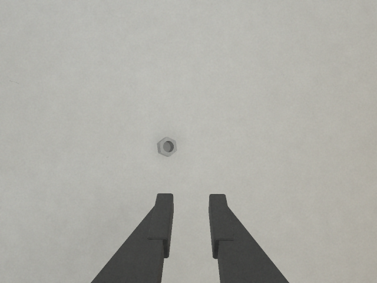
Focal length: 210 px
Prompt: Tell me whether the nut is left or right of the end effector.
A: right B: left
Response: B

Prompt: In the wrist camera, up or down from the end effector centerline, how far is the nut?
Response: Up 0.8cm

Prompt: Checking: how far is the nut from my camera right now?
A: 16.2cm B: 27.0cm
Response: A

